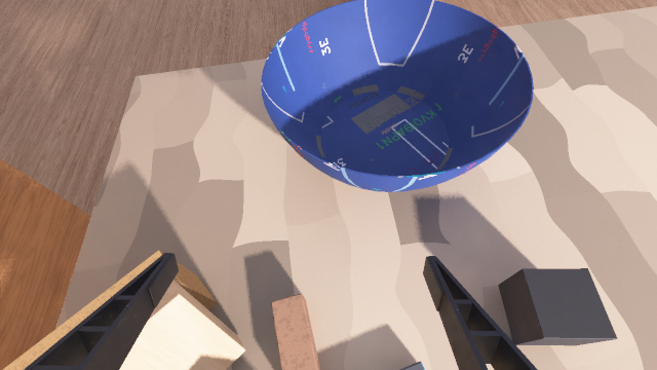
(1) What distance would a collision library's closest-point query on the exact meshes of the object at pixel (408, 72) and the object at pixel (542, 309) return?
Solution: 7.4 cm
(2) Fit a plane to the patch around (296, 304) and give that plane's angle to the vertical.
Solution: 90 degrees
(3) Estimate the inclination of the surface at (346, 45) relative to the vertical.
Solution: 26 degrees
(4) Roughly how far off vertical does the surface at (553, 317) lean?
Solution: 90 degrees
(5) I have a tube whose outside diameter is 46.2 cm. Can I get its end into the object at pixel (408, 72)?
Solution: no
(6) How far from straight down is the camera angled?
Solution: 32 degrees
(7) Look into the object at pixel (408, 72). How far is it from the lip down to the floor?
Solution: 8.3 cm
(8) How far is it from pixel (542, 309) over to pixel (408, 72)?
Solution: 25.6 cm
